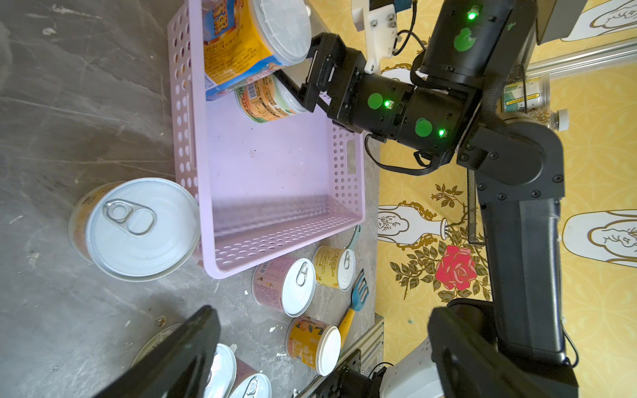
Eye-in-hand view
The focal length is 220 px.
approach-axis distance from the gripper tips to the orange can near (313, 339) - 15.9 cm
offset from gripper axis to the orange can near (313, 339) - left 1.1 cm, down 27.2 cm
